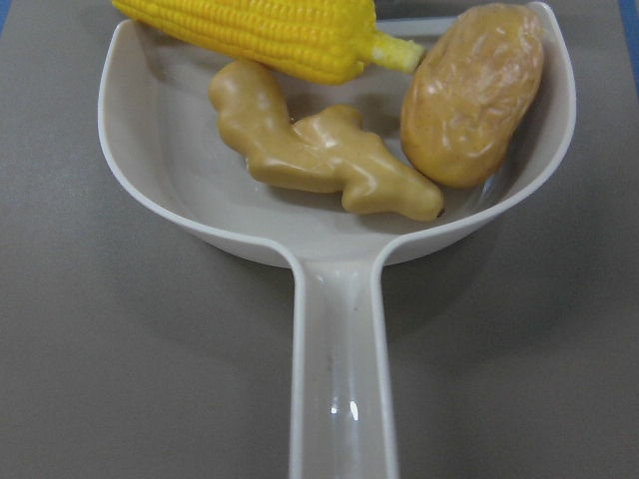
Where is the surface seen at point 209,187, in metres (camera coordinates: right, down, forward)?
(-0.059, -0.030, 0.249)

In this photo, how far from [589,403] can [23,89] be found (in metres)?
0.351

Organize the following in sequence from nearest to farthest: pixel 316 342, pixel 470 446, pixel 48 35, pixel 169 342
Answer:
pixel 316 342
pixel 470 446
pixel 169 342
pixel 48 35

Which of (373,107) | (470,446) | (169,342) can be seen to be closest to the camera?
(470,446)

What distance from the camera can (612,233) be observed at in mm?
235

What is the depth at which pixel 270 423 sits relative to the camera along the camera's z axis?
0.213m

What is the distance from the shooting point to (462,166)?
0.215 metres

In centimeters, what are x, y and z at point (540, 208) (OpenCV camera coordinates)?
(11.5, -1.8, 24.1)

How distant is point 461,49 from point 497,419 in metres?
0.170

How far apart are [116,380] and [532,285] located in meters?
0.207

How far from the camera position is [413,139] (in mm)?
222

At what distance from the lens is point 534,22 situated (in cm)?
21.2

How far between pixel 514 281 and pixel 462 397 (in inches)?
2.45

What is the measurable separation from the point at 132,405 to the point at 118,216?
9.8cm

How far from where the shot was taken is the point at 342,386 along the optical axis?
160 mm

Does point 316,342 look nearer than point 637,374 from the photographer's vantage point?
Yes

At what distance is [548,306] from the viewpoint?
225 mm

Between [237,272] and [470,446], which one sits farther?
[237,272]

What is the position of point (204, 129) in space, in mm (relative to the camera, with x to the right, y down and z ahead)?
(-65, -64, 261)

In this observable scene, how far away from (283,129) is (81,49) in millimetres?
159

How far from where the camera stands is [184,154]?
0.839 feet

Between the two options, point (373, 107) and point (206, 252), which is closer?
point (206, 252)

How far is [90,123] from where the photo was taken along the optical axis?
269 mm
